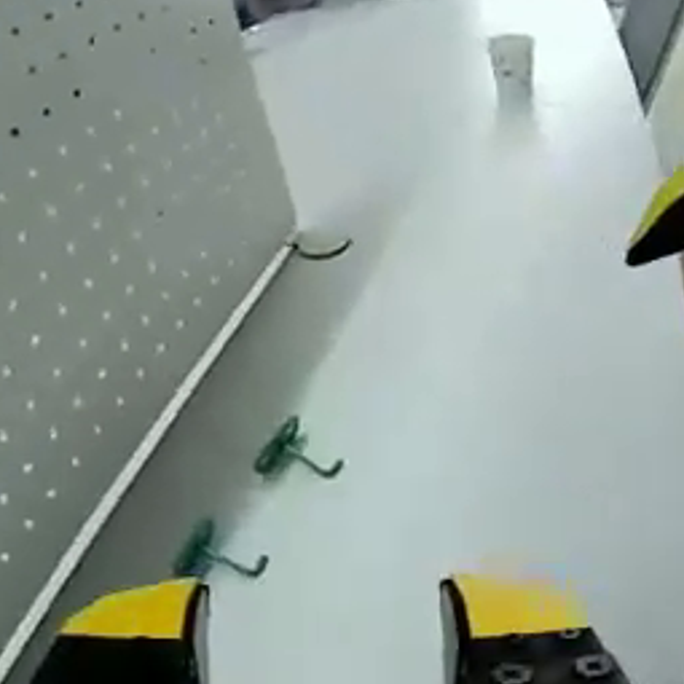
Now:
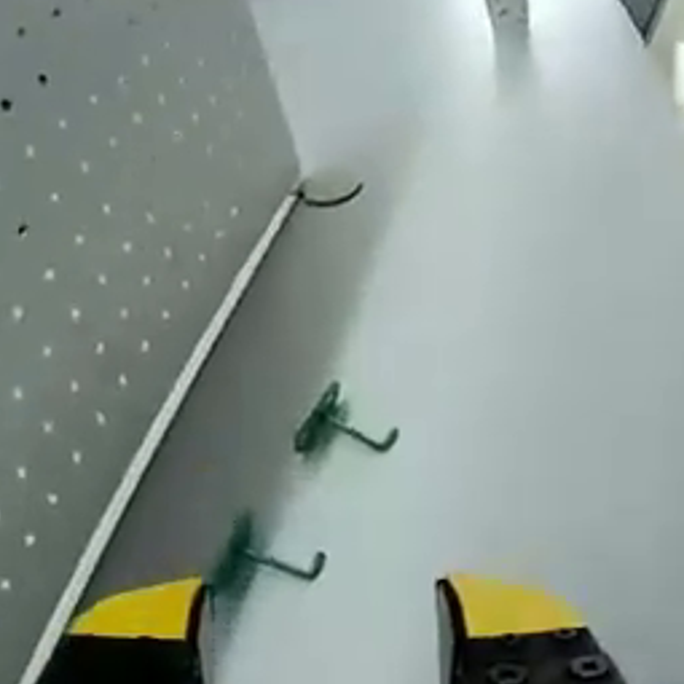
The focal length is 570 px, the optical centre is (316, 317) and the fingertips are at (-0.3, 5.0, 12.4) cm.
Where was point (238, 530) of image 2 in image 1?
[196, 535]
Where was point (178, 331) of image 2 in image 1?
[169, 364]
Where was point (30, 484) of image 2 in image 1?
[10, 509]
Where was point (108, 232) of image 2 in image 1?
[112, 275]
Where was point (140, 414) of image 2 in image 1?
[125, 438]
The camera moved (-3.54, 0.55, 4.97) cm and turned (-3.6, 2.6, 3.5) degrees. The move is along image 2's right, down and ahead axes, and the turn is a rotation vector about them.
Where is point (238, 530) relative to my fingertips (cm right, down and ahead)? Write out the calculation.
Same point in image 1: (196, 535)
Lens distortion: too large to triangulate
Depth by eye ~ 25.4 cm
Right of the camera ~ -3.7 cm
Down from the camera ~ 10.1 cm
Offset = (right, down, depth) - fingertips = (-3.7, 10.1, 25.4) - (-0.3, 5.0, 12.4) = (-3.4, 5.1, 13.0) cm
Would the fingertips close on that exact spot? no
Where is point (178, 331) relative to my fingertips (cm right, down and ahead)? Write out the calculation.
Same point in image 1: (169, 364)
Lens distortion: small
Without the rotation = (169, 364) rotated by (3.6, -2.6, -3.5) degrees = (144, 338)
Shift in x = 144 - 178 = -34 px
Pixels from centre = 144 - 316 = -172 px
Depth = (focal length * move right - pixels from centre * move ahead) / shift = (570 * (-3.54) - (-172) * 4.97) / (-34) = (-2017.8 - (-854.84)) / (-34) = -1162.96 / (-34) = 34.2 cm
Right of the camera ~ -8.5 cm
Down from the camera ~ 0.8 cm
Offset = (right, down, depth) - fingertips = (-8.5, 0.8, 34.2) - (-0.3, 5.0, 12.4) = (-8.2, -4.2, 21.8) cm
Would the fingertips close on that exact spot? no
